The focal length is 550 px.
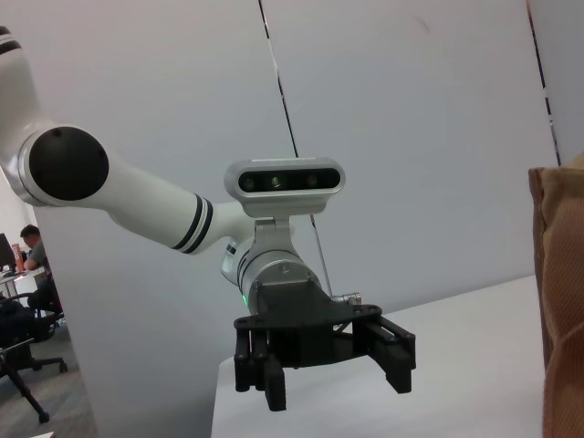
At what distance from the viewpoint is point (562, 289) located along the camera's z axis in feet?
0.953

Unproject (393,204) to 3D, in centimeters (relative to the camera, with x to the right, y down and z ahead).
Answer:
(15.2, -2.5, 87.8)

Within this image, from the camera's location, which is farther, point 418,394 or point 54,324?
point 54,324

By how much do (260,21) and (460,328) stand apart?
53.1 cm

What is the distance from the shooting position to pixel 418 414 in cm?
52.1

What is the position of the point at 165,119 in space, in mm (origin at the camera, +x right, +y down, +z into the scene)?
(-201, -153, 838)

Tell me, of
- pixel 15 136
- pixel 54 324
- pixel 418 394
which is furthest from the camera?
pixel 54 324

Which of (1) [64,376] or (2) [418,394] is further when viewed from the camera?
(1) [64,376]

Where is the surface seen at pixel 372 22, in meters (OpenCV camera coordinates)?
(0.114, -0.304, 0.854)

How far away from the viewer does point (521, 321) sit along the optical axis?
700 mm

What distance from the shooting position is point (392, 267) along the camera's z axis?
885 mm

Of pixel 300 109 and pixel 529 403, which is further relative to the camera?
pixel 300 109

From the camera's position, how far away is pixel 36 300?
3.952m

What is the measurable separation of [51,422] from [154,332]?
2.067 meters

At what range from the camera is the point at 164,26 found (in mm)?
830

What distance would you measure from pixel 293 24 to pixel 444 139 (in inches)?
11.63

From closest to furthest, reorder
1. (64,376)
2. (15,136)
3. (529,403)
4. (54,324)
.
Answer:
(15,136) → (529,403) → (64,376) → (54,324)

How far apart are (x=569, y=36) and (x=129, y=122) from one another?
0.654 metres

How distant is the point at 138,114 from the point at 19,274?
13.871ft

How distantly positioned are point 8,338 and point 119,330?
3.115m

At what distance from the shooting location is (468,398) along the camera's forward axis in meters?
0.532

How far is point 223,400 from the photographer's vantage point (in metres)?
0.667

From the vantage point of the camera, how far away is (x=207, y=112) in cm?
84.3
